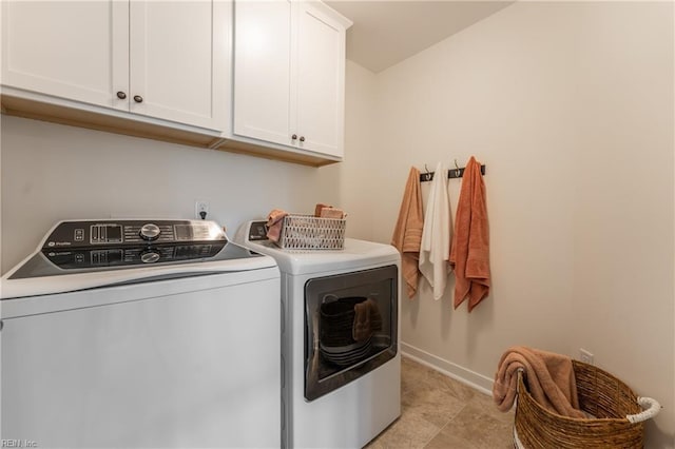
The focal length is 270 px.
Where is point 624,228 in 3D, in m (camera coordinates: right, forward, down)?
(1.27, 1.21, 0.02)

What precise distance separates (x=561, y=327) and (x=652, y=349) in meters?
0.45

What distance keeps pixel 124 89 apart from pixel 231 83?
17.8 inches

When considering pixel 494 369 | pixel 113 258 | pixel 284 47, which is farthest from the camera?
pixel 494 369

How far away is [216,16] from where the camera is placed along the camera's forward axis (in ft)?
4.27

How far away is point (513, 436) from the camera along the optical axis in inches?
55.0

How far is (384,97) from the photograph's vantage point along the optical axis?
2.51 m

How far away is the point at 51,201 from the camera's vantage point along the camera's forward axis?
3.98 ft

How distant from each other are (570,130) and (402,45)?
134 cm

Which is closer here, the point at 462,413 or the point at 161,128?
the point at 161,128

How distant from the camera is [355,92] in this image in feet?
7.99

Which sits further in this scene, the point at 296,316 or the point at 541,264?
the point at 541,264

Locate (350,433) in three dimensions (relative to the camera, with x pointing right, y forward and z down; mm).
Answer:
(64, 1325, 1017)

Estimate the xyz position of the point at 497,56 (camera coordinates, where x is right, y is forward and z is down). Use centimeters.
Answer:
(105, 180, -111)

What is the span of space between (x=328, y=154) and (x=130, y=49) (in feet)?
3.49

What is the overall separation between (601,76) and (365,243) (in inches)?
56.1

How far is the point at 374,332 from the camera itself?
1.43 m

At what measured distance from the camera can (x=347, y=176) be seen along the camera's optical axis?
239 centimetres

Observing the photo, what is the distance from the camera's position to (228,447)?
96 cm

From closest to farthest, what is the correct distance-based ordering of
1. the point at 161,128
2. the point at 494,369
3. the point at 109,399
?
the point at 109,399 < the point at 161,128 < the point at 494,369

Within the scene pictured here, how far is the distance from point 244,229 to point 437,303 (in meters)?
1.54

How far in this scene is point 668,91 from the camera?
1.06 meters
